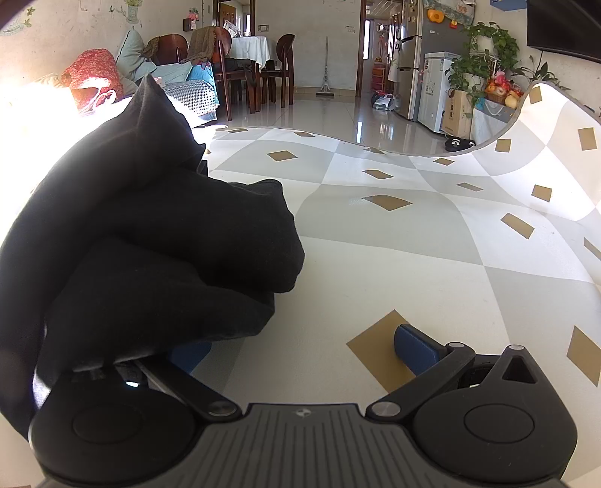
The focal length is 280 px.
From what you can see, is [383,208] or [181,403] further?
[383,208]

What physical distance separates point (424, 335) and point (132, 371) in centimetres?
11.7

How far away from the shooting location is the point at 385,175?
453 millimetres

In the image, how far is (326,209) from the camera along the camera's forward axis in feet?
0.883

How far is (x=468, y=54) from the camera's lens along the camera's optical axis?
138.1cm

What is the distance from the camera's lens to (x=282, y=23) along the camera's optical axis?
3283 millimetres

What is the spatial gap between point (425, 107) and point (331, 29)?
8.625 ft

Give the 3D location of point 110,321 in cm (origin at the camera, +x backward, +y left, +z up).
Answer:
(-6.6, 5.5, -1.8)

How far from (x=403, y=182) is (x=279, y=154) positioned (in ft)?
0.730

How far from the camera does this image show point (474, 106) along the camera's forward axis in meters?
1.465

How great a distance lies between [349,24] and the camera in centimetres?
321.0

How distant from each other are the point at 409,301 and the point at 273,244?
0.339 feet

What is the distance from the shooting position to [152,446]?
40 millimetres

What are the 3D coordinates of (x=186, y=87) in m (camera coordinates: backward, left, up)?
(-1.438, 0.742, 1.116)

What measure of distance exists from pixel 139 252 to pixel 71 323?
0.114 ft

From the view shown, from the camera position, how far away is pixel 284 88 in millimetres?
2498

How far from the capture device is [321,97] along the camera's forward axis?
3603 mm

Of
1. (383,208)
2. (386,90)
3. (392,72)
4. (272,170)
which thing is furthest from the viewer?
(386,90)

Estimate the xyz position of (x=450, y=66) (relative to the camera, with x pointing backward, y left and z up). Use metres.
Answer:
(-1.572, -1.159, 1.522)

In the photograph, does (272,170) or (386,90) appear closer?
(272,170)

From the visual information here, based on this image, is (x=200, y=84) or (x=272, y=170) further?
(x=200, y=84)

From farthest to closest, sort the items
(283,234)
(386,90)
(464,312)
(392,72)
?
(386,90), (392,72), (464,312), (283,234)

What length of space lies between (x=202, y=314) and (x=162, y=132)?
73 millimetres
